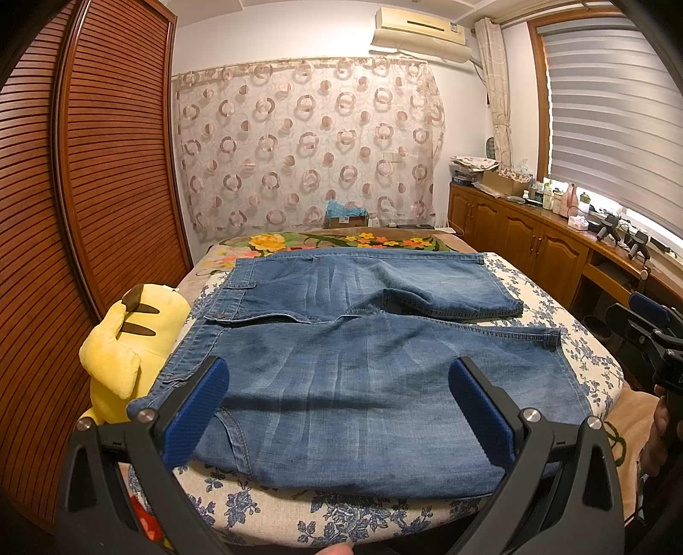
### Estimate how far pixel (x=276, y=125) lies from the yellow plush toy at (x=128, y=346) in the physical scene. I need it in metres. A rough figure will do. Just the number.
2.0

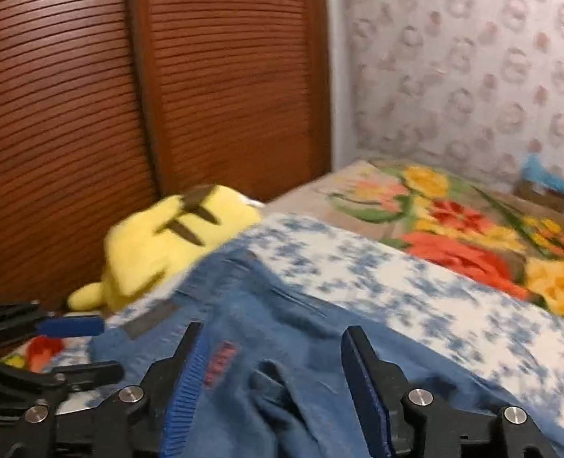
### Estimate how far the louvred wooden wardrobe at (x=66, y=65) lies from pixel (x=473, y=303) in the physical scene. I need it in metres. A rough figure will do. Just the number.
0.9

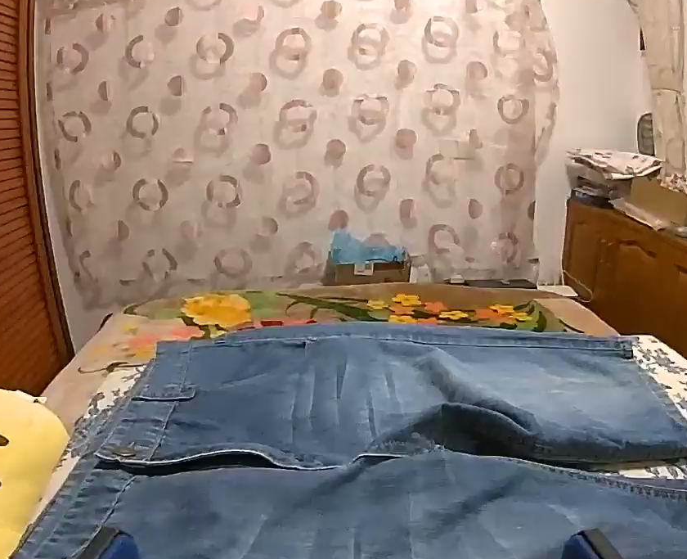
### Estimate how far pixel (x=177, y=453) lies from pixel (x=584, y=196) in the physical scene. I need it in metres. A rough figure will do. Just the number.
2.3

